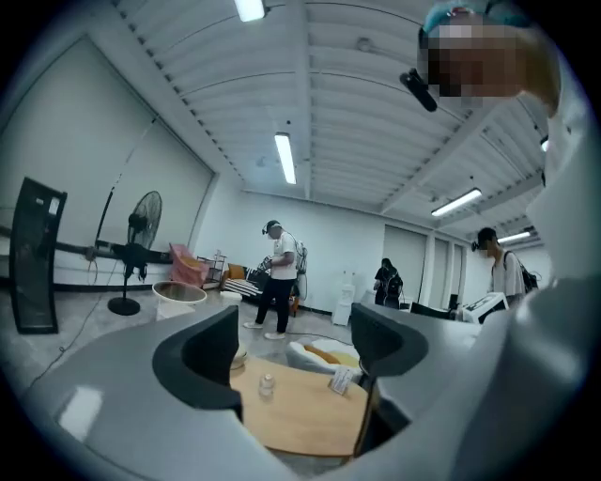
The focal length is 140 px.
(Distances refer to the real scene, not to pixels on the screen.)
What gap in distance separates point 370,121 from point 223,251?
4.147 metres

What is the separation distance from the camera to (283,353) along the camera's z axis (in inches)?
54.41

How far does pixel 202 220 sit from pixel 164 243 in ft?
3.018

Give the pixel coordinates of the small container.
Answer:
[268,386]

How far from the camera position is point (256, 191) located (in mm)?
3797

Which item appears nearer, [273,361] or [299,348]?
[299,348]

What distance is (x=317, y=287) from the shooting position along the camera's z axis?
3398 millimetres

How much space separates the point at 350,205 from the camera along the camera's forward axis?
3567 mm

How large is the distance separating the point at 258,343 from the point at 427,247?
5.010 metres

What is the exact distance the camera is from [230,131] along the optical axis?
1.982 m

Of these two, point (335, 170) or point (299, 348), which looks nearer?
point (299, 348)

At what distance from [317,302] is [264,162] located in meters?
3.302

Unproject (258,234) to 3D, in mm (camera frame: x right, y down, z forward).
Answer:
(-1030, -92, 3721)

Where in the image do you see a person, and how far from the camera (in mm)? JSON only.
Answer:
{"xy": [278, 276], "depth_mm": 1776}

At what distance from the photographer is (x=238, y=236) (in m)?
3.719

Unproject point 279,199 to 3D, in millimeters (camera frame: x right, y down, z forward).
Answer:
(-500, -1076, 3889)

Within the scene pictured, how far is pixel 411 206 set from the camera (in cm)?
299.6

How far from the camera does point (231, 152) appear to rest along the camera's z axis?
8.510 feet

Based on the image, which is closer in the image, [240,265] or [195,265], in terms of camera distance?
[195,265]
